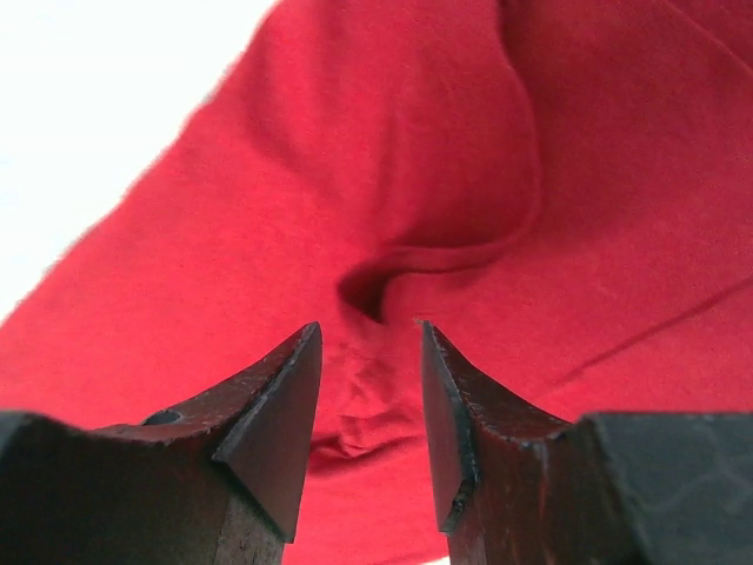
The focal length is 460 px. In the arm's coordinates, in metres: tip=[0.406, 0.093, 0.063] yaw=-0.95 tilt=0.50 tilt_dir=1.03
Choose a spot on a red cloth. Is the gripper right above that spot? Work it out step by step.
Red cloth: pixel (521, 175)
Spot straight below the gripper: (398, 278)
Gap right in the image ≈ 0.044 m
Gap up in the image ≈ 0.045 m
Image right, in the arm's axes = (cos(yaw), sin(yaw)) = (cos(-0.95), sin(-0.95)) = (0.582, -0.813)
Image up, in the arm's axes = (-sin(yaw), cos(yaw)) = (0.813, 0.582)
Move = gap right × image right + gap up × image up = 0.044 × (0.582, -0.813) + 0.045 × (0.813, 0.582) = (0.062, -0.010) m
Goal = tip + move = (0.406, 0.093) + (0.062, -0.010) = (0.468, 0.083) m
Distance to move = √(0.062² + (-0.010)²) = 0.063 m
Lined up (within 0.02 m)? 0.063 ≥ 0.02, so no
